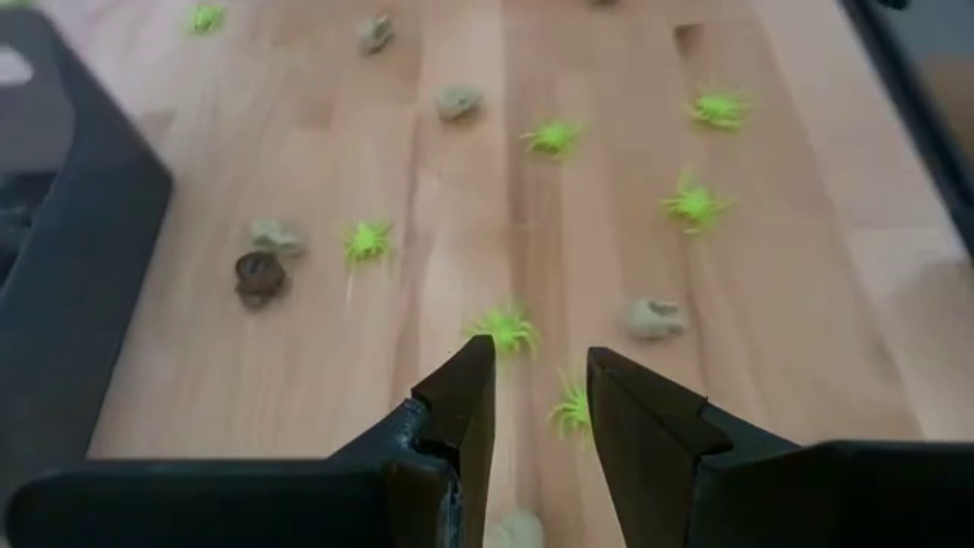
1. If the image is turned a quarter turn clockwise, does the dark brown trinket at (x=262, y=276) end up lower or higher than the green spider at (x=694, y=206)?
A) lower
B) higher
B
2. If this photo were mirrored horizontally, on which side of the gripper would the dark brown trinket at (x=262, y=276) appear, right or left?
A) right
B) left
A
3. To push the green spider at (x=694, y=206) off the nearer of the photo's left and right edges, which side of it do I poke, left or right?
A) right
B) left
B
